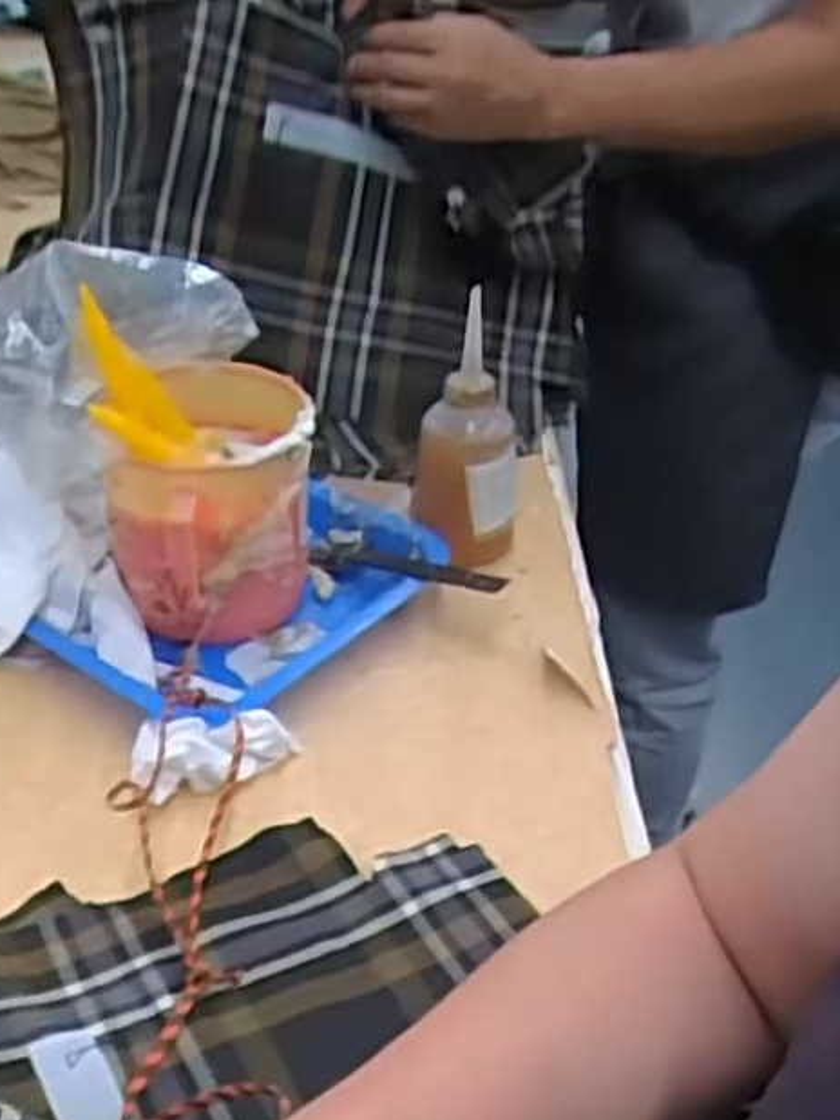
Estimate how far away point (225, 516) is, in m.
0.626
